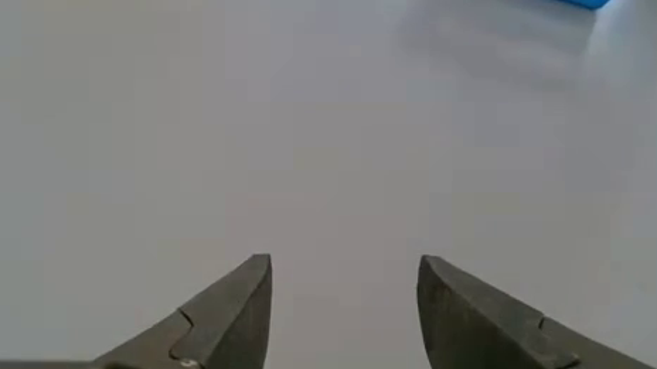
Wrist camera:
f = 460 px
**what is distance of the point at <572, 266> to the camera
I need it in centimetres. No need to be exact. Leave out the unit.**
28

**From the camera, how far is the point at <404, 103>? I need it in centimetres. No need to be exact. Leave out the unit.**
35

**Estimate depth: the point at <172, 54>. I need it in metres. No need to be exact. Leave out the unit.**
0.35

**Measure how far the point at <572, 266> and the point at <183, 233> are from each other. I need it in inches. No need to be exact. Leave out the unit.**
9

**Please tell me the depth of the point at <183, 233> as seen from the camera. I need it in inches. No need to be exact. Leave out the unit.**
10

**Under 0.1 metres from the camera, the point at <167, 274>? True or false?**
false

